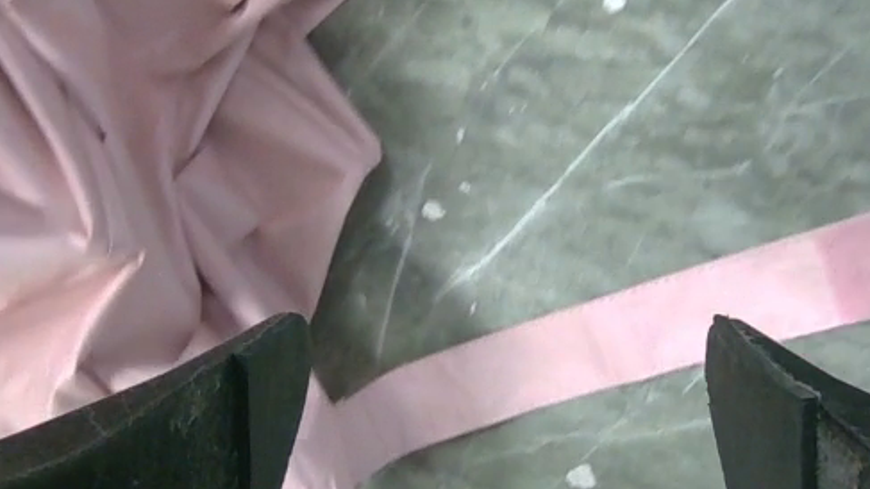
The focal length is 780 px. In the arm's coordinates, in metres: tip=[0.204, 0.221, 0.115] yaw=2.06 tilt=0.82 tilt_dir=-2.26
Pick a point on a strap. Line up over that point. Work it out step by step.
Strap: pixel (658, 329)
Where the gripper would land: (648, 254)
Offset right in the image ≈ 0.004 m
Offset up in the image ≈ -0.025 m
Image right, in the arm's axes = (cos(yaw), sin(yaw)) = (cos(2.06), sin(2.06)) = (-0.470, 0.883)
Image up, in the arm's axes = (-sin(yaw), cos(yaw)) = (-0.883, -0.470)
Move = offset right × image right + offset up × image up = 0.004 × (-0.470, 0.883) + (-0.025) × (-0.883, -0.470) = (0.020, 0.015) m
New position = tip + move = (0.204, 0.221) + (0.020, 0.015) = (0.224, 0.236) m
Length of the move = √(0.020² + 0.015²) = 0.025 m
Lined up already (within 0.02 m)? 0.025 ≥ 0.02, so no
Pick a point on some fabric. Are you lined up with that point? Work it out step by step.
Fabric: pixel (33, 115)
Where the gripper would land: (648, 254)
Offset right in the image ≈ -0.152 m
Offset up in the image ≈ 0.044 m
Image right, in the arm's axes = (cos(yaw), sin(yaw)) = (cos(2.06), sin(2.06)) = (-0.470, 0.883)
Image up, in the arm's axes = (-sin(yaw), cos(yaw)) = (-0.883, -0.470)
Move = offset right × image right + offset up × image up = -0.152 × (-0.470, 0.883) + 0.044 × (-0.883, -0.470) = (0.033, -0.155) m
New position = tip + move = (0.204, 0.221) + (0.033, -0.155) = (0.237, 0.066) m
Length of the move = √(0.033² + (-0.155)²) = 0.158 m
Lined up (within 0.02 m)? 0.158 ≥ 0.02, so no
